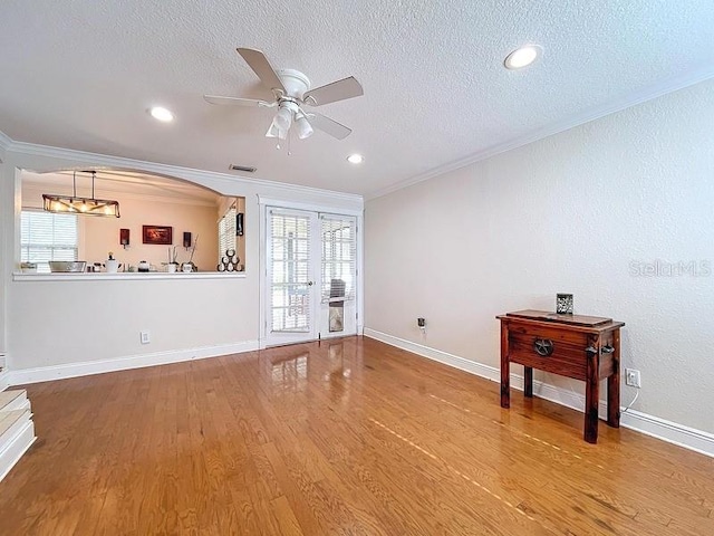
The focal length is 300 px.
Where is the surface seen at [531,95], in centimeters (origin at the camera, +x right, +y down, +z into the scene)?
(122, -120, 209)

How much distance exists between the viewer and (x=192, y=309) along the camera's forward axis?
3781 millimetres

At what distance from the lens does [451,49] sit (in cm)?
165

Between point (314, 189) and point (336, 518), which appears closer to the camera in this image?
point (336, 518)

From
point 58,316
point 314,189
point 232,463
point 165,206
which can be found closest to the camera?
point 232,463

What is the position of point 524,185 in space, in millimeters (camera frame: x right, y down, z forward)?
(1550, -757, 2777)

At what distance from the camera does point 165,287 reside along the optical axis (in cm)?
365

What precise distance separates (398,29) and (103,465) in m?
2.90

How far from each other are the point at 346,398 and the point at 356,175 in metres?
2.68

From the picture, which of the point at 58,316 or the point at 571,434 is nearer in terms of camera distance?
the point at 571,434

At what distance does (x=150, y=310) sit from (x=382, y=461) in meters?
3.21

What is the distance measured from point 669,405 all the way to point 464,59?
101 inches

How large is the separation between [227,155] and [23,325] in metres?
2.62

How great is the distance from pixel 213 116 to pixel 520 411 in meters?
3.37

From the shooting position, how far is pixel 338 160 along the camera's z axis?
11.0 ft

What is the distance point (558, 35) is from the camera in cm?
155

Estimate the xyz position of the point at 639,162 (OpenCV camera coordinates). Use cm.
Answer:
(198, -74, 210)

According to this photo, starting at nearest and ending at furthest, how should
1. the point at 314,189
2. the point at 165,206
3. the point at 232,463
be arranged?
the point at 232,463 < the point at 314,189 < the point at 165,206

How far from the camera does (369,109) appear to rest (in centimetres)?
228

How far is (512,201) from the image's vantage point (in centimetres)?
288

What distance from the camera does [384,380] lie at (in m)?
3.07

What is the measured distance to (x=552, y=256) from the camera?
2.58 metres

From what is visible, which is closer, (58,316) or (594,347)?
(594,347)
